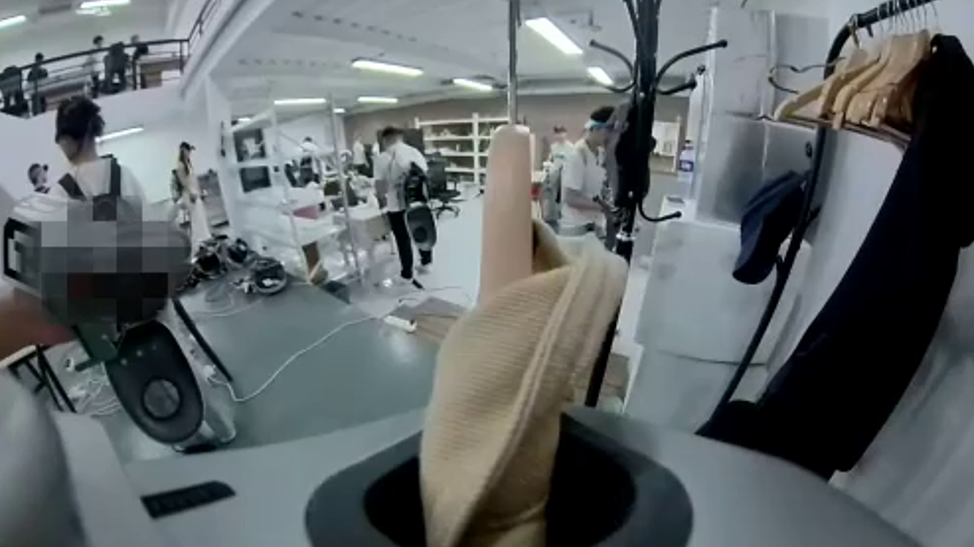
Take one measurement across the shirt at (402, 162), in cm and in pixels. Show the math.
Actual size ≈ 52.6 cm
Endpoints: (385, 192), (412, 146)
Apparent size = √((412 - 385)² + (192 - 146)²) = 53 px
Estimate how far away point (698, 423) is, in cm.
104.2
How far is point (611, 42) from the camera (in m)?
3.472
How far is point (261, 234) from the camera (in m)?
2.908
